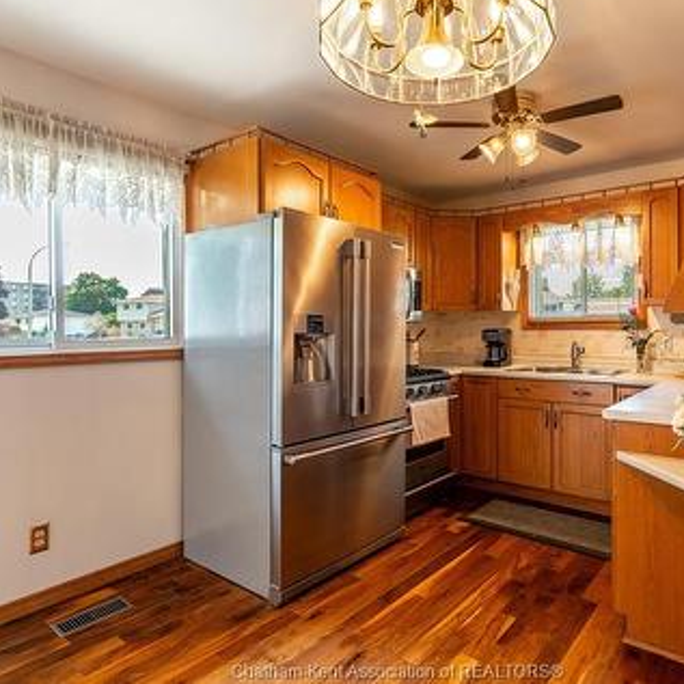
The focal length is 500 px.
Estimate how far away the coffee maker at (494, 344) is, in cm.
424.2
